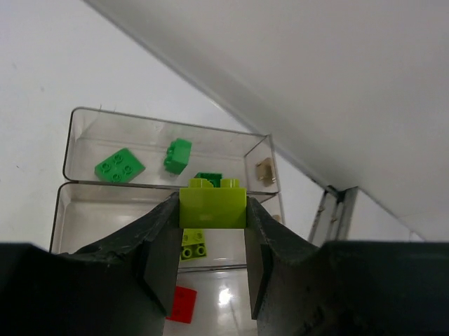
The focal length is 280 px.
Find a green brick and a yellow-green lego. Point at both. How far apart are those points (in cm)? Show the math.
Green brick: at (178, 152), depth ≈ 32.5 cm
Yellow-green lego: at (208, 206), depth ≈ 12.9 cm
Offset across the image ≈ 6.0 cm
Depth offset = 32.5 − 12.9 = 19.6 cm
Total distance = √(offset across the image² + depth offset²) = √(6.0² + 19.6²) = 20.5 cm
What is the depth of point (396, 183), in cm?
43.6
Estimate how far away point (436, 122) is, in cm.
33.7
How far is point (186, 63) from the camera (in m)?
0.437
